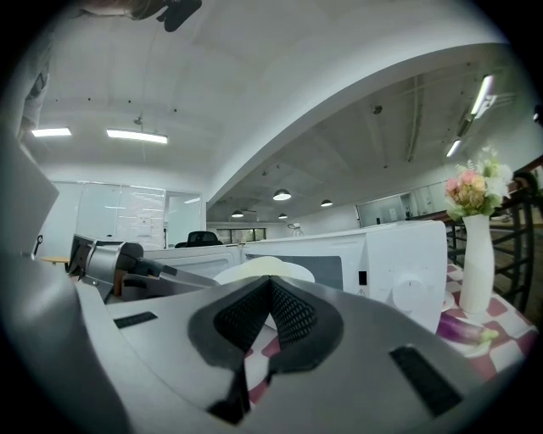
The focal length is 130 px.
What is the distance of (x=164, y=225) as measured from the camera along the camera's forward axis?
2.518 meters

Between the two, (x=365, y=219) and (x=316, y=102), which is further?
(x=365, y=219)

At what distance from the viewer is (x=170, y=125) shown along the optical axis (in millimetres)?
2100

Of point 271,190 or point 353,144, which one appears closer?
point 353,144

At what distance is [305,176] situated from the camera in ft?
14.010

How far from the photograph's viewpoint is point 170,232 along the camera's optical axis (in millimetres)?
2570

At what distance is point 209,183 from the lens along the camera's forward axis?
3267mm

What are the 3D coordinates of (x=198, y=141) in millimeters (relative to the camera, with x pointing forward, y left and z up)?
(2764, 1945, 1928)

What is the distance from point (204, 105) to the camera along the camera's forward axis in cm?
191.2

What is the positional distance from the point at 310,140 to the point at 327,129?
1.562 ft

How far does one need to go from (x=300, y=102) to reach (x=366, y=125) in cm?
217.4

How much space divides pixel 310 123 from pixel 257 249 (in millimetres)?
1438

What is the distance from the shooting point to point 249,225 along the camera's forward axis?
222.32 inches

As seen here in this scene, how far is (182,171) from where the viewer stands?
2.910 m

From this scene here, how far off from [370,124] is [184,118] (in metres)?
4.097

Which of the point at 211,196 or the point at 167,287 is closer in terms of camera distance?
the point at 167,287

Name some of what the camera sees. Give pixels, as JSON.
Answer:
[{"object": "plate", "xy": [265, 269]}]

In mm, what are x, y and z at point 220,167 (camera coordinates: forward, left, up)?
(2726, 1223, 1109)
